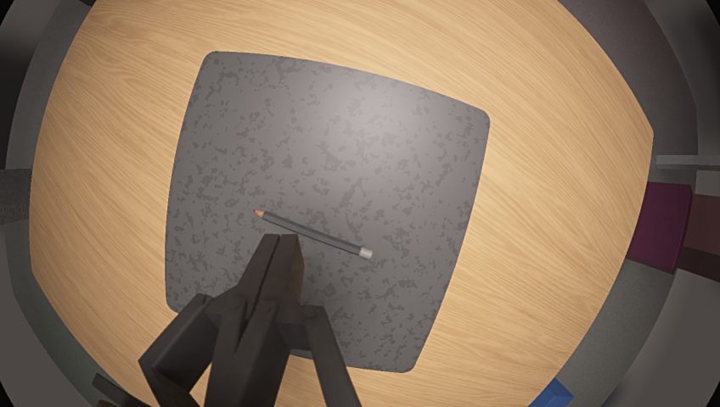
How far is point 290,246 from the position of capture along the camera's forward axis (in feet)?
0.33

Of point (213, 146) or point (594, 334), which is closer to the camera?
point (213, 146)

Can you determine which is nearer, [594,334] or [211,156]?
[211,156]

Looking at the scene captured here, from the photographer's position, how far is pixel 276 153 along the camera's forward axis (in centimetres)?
20.2

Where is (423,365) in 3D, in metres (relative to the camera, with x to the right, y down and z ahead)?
(0.070, 0.181, 0.231)

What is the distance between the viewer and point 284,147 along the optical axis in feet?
0.66

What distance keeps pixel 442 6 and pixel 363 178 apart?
0.20 m

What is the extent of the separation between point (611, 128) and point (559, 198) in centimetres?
16.9

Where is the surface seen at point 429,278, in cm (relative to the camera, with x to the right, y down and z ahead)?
(6.4, 7.0, 22.0)

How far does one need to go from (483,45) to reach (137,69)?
1.295ft

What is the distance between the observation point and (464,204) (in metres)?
0.21

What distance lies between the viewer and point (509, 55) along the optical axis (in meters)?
0.20

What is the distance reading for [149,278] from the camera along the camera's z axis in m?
0.21

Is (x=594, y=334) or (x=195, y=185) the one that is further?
(x=594, y=334)

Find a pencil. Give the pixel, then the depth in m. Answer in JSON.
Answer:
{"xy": [314, 234], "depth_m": 0.203}

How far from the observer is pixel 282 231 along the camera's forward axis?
20.9cm

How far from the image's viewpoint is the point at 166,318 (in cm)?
21.4

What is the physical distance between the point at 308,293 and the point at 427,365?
15.7cm
